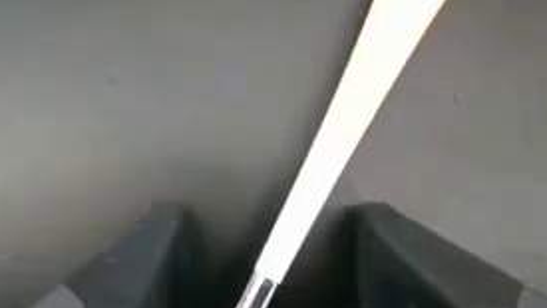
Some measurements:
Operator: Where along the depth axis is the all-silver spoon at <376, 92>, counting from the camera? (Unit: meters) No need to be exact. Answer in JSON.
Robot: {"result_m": 0.11}
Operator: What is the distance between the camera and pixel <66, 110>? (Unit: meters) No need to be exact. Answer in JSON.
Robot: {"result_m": 0.11}
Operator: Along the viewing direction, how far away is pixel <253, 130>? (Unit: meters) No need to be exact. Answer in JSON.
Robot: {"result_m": 0.11}
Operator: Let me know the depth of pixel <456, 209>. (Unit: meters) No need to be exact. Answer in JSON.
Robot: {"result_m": 0.11}
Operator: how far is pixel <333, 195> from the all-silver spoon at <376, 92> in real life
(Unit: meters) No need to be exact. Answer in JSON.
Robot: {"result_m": 0.02}
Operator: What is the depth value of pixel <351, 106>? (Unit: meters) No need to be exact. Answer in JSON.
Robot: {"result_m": 0.11}
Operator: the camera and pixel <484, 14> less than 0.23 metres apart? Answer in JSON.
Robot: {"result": true}
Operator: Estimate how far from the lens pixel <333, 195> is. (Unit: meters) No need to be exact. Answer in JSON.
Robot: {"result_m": 0.11}
